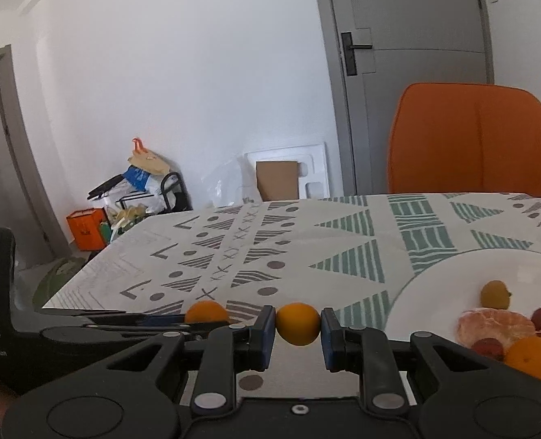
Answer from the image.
Find which of the point at (173, 132) and the point at (283, 21) lies farther from the camera.

The point at (173, 132).

How far back from the point at (246, 292) is the point at (108, 147) along the optical axis?

167 cm, approximately.

Tell me the distance from the camera to the point at (455, 104).

I'd estimate 56 cm.

In terms of distance to the camera, which is greater: the point at (83, 335) or the point at (97, 272)?

The point at (97, 272) lies farther out.

